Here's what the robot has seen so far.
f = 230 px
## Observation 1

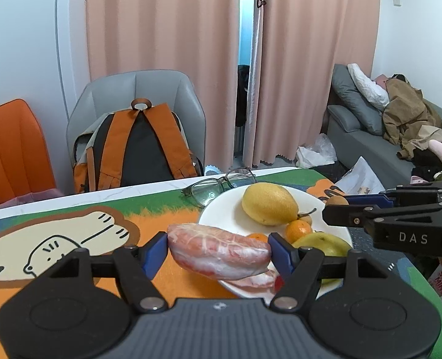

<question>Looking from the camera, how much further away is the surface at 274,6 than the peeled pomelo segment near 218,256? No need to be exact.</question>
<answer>Just about 1.02 m.</answer>
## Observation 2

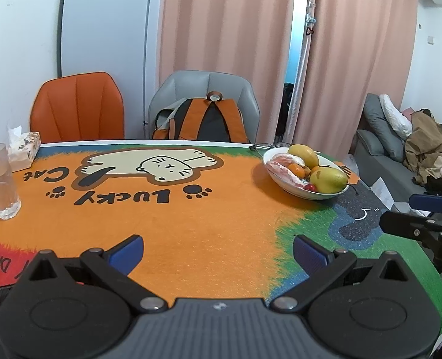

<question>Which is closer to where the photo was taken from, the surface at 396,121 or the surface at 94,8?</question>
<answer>I'd say the surface at 94,8.</answer>
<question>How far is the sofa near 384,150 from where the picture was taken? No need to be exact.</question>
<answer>About 1.74 m from the camera.</answer>
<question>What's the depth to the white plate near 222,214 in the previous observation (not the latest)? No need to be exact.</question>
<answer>Maybe 0.31 m.</answer>
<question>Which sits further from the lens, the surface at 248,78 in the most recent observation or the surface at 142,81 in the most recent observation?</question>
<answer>It's the surface at 248,78 in the most recent observation.</answer>
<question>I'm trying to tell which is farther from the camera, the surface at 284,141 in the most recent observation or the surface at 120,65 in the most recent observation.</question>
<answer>I think the surface at 284,141 in the most recent observation.</answer>
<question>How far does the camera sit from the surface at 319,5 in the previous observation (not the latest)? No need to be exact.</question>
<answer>About 1.23 m.</answer>
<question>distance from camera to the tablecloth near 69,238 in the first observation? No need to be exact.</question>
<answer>Its depth is about 0.29 m.</answer>
